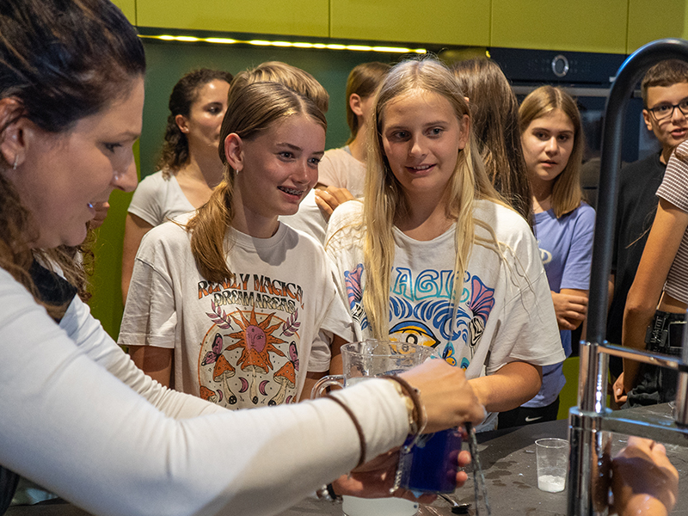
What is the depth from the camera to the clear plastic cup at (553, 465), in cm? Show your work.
Opposite edges: (552, 437), (552, 492)
Physical size across the line of sight ≈ 7.0 cm
Apparent size = 492 - 437 = 55 px
Focal length ≈ 860 px
Depth = focal length * physical size / apparent size = 860 * 7.0 / 55 = 109.5 cm
